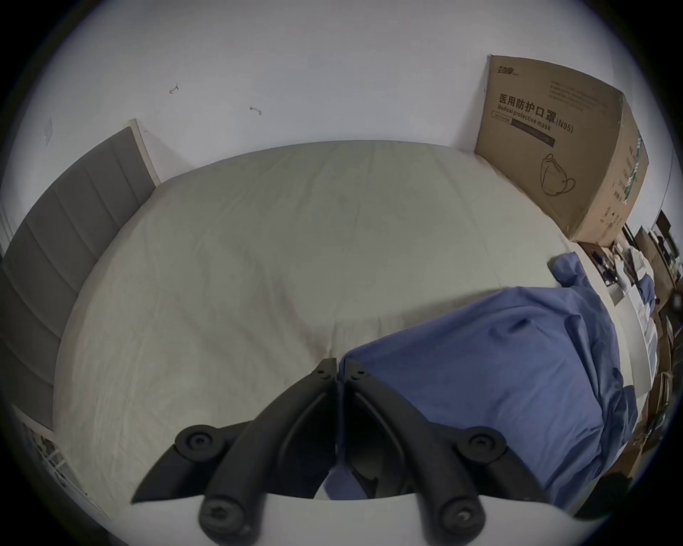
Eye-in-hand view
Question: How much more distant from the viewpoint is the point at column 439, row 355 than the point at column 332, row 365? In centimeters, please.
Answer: 6.9

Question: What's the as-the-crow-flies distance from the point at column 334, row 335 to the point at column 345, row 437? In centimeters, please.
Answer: 12.3

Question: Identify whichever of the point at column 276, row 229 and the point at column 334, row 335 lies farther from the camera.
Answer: point at column 276, row 229

